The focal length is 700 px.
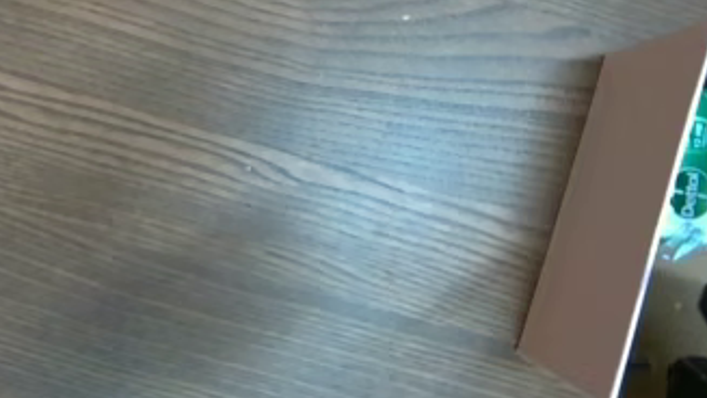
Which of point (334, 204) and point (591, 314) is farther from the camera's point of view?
point (334, 204)

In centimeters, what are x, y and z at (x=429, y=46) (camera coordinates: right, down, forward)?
(4.4, -8.9, 40.6)

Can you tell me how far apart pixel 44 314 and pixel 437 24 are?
272 mm

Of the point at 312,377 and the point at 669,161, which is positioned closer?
the point at 669,161

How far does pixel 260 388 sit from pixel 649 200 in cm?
22.4

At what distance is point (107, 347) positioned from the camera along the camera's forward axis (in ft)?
1.25

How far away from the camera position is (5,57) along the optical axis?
370 mm

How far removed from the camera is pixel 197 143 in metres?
0.39

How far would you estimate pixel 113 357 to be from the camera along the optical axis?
38.3 cm

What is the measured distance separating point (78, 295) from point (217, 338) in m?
0.08

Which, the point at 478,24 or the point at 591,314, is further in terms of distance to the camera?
the point at 478,24

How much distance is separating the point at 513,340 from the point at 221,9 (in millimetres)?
252

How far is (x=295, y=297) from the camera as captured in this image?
1.302ft

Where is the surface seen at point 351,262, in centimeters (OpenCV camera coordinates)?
(-0.2, 3.5, 40.1)

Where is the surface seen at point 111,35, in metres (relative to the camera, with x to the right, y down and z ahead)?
(-0.135, -0.091, 0.378)

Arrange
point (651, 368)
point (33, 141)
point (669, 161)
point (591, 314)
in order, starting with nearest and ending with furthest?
point (669, 161)
point (591, 314)
point (33, 141)
point (651, 368)

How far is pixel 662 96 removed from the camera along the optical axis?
344 millimetres

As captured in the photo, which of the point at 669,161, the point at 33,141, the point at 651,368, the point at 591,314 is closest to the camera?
the point at 669,161

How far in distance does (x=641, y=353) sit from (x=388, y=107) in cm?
20.7

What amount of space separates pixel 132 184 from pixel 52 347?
0.10 metres

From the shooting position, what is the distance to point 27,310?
1.231 ft

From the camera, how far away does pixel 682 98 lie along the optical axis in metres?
0.33

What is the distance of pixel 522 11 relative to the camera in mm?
414
